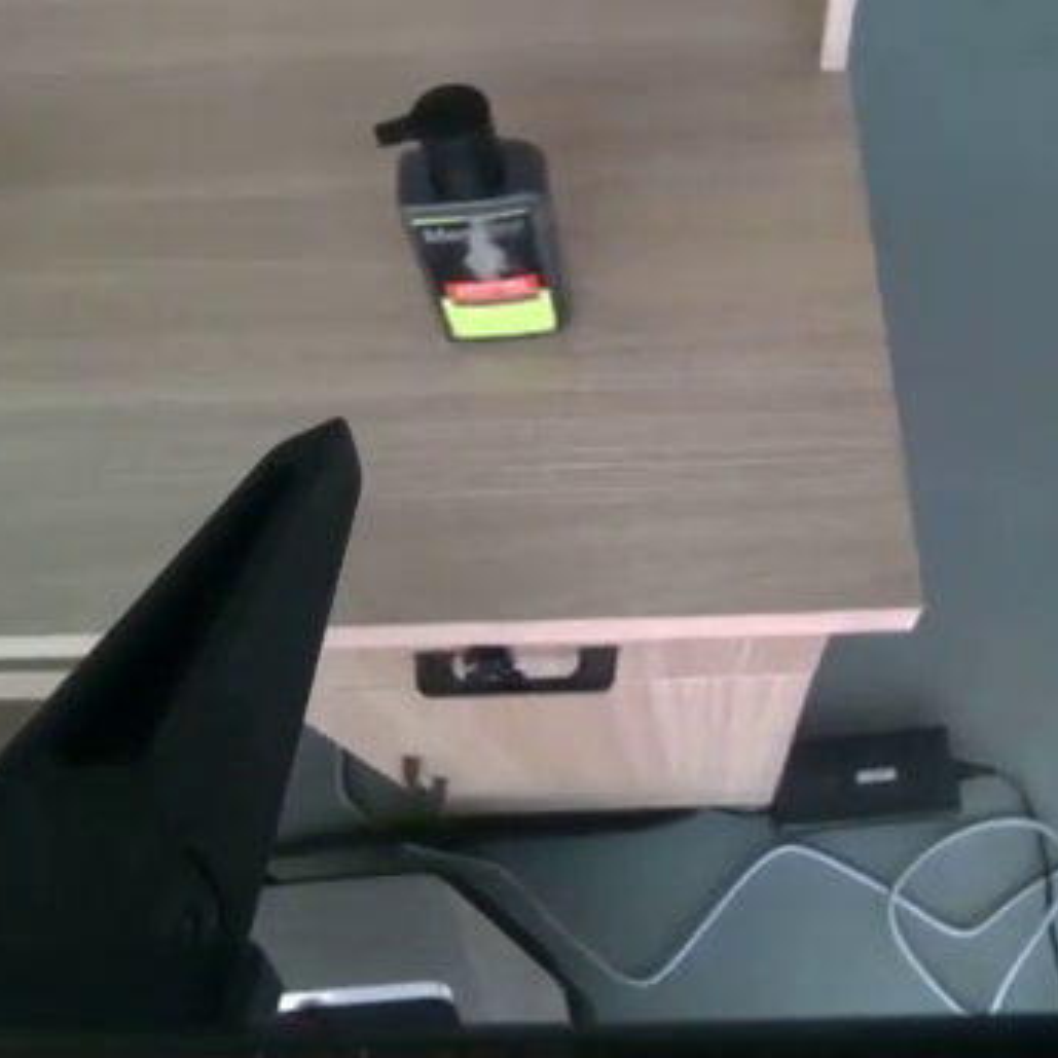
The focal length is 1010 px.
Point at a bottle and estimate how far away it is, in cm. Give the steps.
Position in the image: (476, 214)
Opposite edges: (407, 236), (548, 192)
Span in the image = √((548 − 407)² + (236 − 192)²) = 148 px
True span ≈ 6.2 cm
Distance = focal length × true span ÷ span in the image = 1010 × 6.2 ÷ 148 = 42.3 cm
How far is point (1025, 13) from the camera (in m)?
1.566
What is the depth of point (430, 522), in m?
0.425
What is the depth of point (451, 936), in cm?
81.7
